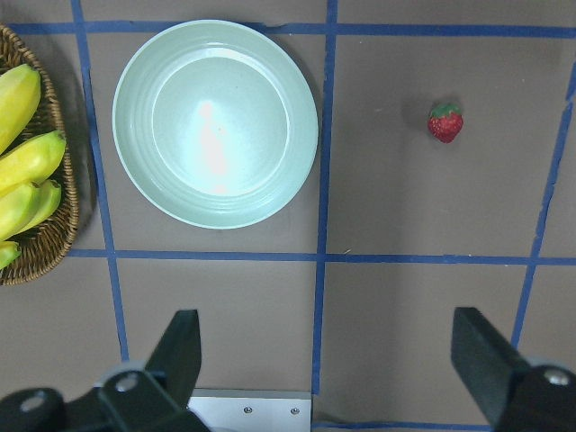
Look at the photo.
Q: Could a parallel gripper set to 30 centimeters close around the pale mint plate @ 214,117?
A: Yes.
